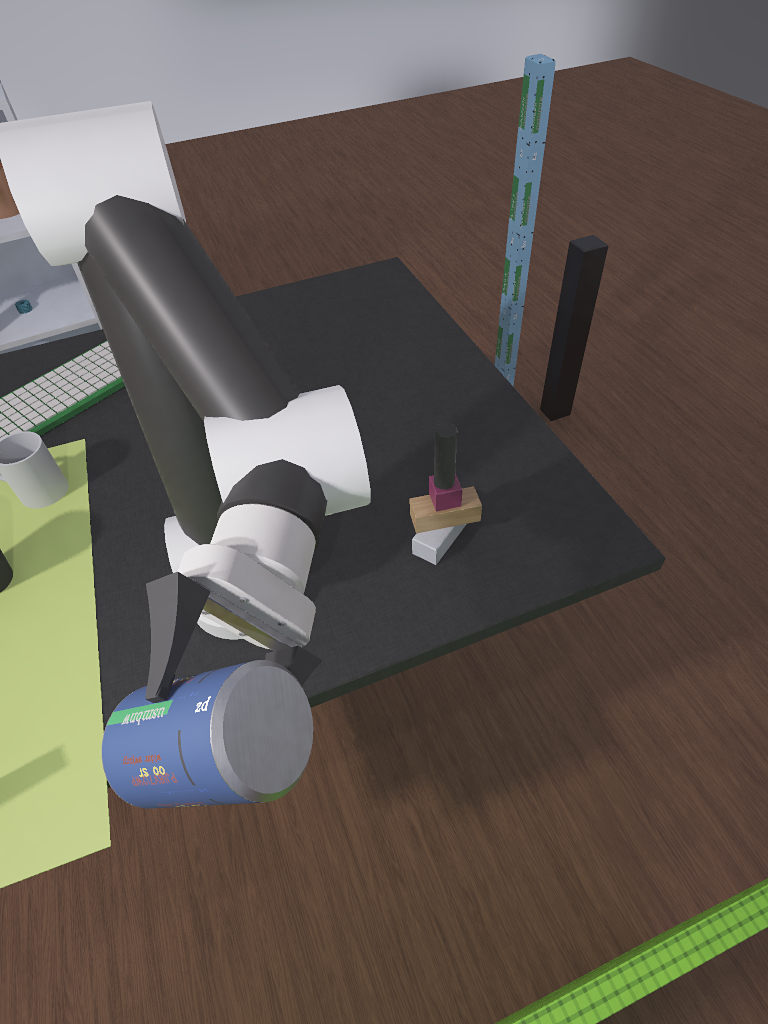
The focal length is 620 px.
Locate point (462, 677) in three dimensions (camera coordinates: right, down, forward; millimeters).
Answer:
(203, 428, 1616)

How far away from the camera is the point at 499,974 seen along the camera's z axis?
1208mm

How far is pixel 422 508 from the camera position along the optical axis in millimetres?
775

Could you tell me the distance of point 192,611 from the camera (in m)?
0.371

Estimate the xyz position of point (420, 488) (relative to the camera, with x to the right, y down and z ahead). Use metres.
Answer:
(0.052, -0.033, 0.884)

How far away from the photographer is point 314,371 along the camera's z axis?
3.534ft

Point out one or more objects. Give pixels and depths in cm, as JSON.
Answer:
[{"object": "cube", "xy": [445, 496], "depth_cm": 75.2}]

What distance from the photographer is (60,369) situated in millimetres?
1088

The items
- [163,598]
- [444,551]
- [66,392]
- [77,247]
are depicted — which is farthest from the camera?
[66,392]

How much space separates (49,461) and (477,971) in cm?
121.0

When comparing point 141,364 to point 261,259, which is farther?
point 261,259

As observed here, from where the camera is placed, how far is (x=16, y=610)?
0.780 meters

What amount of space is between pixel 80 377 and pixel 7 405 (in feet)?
0.400

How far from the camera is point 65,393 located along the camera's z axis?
3.417 feet

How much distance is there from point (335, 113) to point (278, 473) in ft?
16.499

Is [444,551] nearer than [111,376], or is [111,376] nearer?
[444,551]

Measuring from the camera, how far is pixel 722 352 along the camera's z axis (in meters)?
2.460

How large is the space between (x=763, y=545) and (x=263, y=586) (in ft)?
6.135
